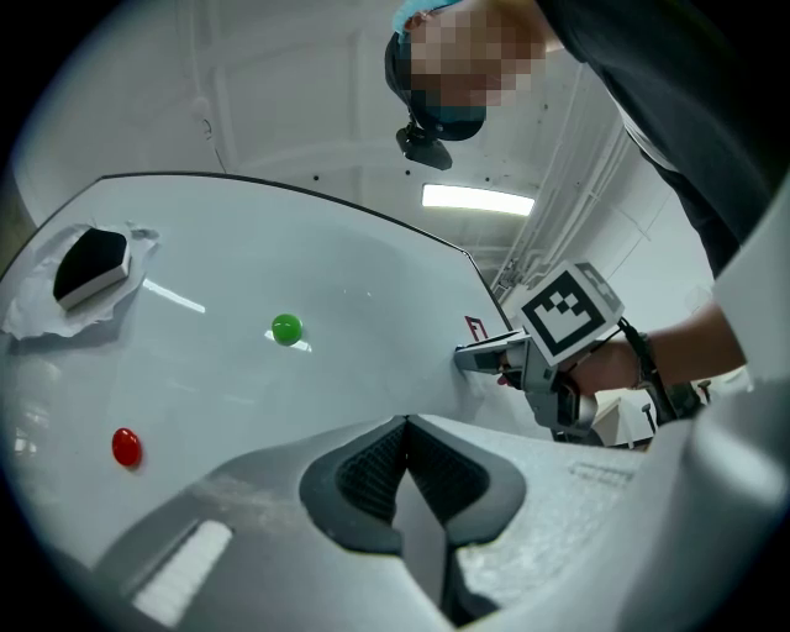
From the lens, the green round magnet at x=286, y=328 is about 16.6 centimetres away.
